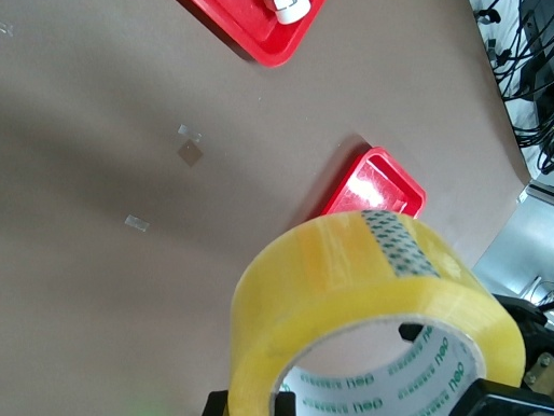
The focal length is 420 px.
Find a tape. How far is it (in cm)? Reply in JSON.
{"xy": [333, 288], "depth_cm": 12.1}
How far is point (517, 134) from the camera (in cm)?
103.3
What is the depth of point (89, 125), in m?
0.44
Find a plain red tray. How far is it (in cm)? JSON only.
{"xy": [243, 15], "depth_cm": 47.5}
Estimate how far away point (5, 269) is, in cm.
46.7
